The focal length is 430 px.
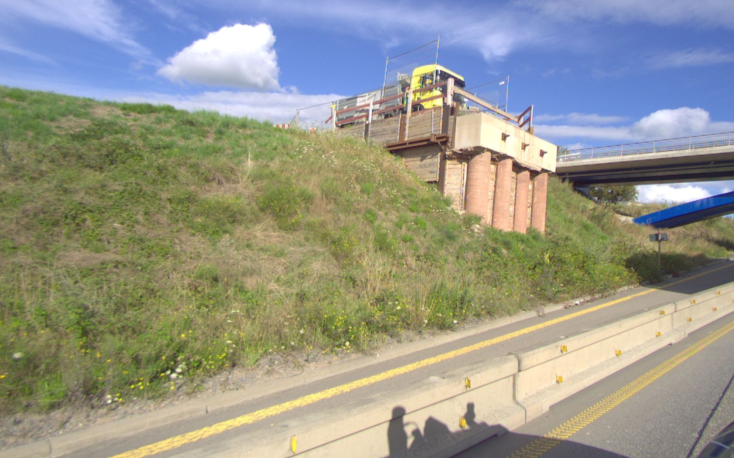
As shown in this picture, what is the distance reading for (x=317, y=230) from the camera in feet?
34.2

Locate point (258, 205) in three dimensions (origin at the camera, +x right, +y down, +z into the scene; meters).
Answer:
(-2.66, -0.56, 10.70)

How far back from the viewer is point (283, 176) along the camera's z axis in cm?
1177

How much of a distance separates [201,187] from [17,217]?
3.89 metres

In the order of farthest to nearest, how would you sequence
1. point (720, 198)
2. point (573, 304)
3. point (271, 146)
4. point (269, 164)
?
point (720, 198) > point (271, 146) > point (269, 164) > point (573, 304)

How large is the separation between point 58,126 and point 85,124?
2.29 feet

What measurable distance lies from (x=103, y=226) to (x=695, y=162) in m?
42.4

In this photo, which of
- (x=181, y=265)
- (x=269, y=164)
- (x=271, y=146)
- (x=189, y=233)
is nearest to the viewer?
(x=181, y=265)

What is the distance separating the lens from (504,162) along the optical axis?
57.1 ft

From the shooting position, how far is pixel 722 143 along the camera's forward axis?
32.0m

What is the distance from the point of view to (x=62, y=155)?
1014 cm

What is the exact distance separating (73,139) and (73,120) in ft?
5.33

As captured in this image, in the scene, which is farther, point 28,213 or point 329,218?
point 329,218

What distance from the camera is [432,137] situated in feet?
55.9

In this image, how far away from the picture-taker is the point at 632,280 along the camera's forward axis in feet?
36.9

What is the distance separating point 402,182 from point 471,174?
2715 mm

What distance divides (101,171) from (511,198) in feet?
46.4

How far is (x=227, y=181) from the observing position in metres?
11.3

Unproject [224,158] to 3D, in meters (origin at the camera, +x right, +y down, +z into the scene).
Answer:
(-4.02, -1.91, 12.32)

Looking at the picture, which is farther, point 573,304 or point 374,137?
point 374,137

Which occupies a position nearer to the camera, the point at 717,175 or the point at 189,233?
the point at 189,233

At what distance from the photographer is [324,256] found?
9727 millimetres

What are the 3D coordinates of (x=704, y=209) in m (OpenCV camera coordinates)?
(28.12, -1.57, 35.46)
